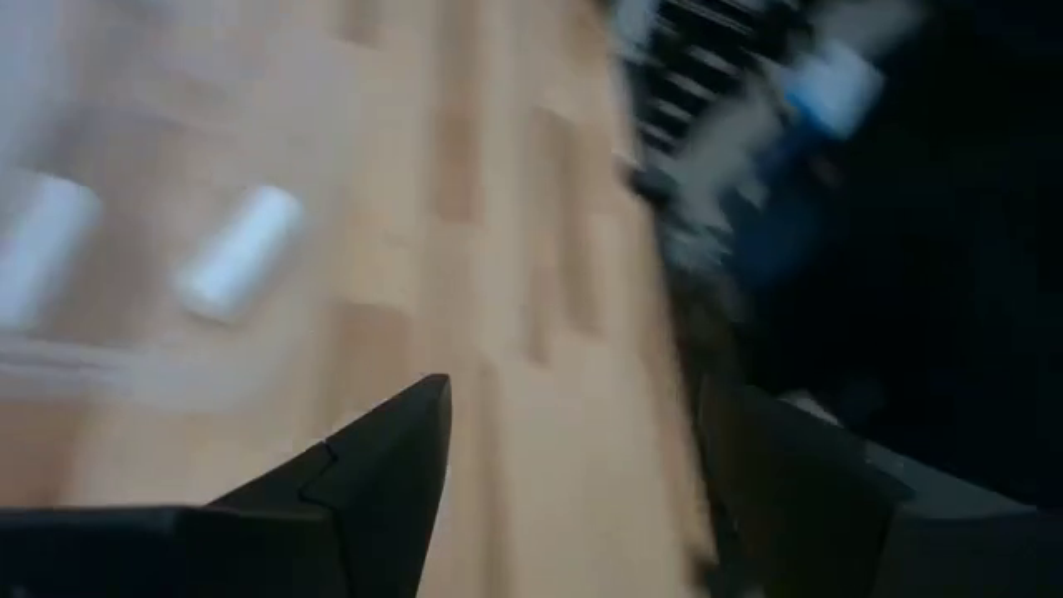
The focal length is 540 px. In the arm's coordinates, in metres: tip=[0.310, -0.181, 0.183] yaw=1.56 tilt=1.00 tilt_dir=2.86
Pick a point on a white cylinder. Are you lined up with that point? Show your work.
White cylinder: at (223, 276)
Where the gripper would land if lowered vertically: (406, 554)
Gap right in the picture ≈ -0.116 m
Gap up in the picture ≈ 0.125 m
Picture right, in the arm's axes = (cos(yaw), sin(yaw)) = (cos(1.56), sin(1.56)) = (0.011, 1.000)
Picture up, in the arm's axes = (-sin(yaw), cos(yaw)) = (-1.000, 0.011)
Move = gap right * picture right + gap up * picture up = -0.116 * (0.011, 1.000) + 0.125 * (-1.000, 0.011) = (-0.126, -0.115) m
Target = tip + move = (0.310, -0.181) + (-0.126, -0.115) = (0.184, -0.296) m
Length of the move = sqrt((-0.126)^2 + (-0.115)^2) = 0.171 m
Lined up (within 0.02 m)? 0.171 >= 0.02, so no
